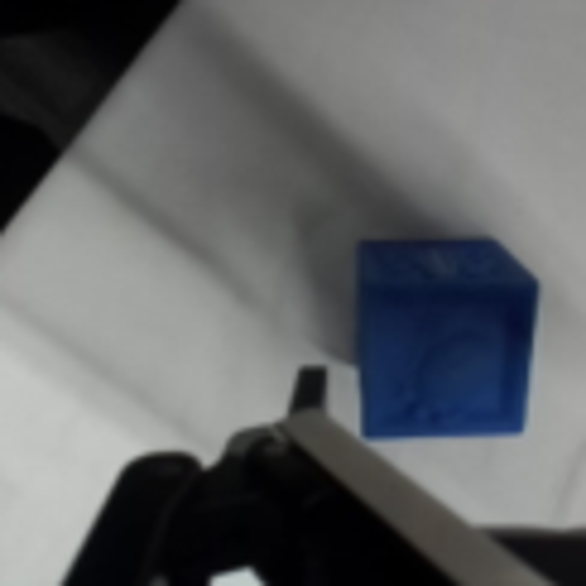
What's the as-the-crow-flies distance from the cube near (x=444, y=338) to the table near (x=429, y=117)?
A. 13.9 cm
B. 8.3 cm
B
What's the as-the-crow-flies distance from the surface at (x=31, y=117) to the surface at (x=256, y=21)?
A. 33.3 cm
B. 198.2 cm
C. 60.4 cm
D. 109.4 cm
D
What's the as-the-crow-flies distance from the surface at (x=194, y=276) to the surface at (x=329, y=55)?
A. 9.7 cm
B. 5.5 cm
A
What's the as-the-crow-flies distance from the surface at (x=98, y=132) to the surface at (x=420, y=93)?
A. 11.7 cm
B. 19.4 cm
A
what depth is the table near (x=429, y=117) at
A. 20.9 cm
B. 40.7 cm
C. 79.5 cm
A
the surface at (x=98, y=132) or the cube near (x=444, y=338) nearer to camera
A. the surface at (x=98, y=132)
B. the cube near (x=444, y=338)
B
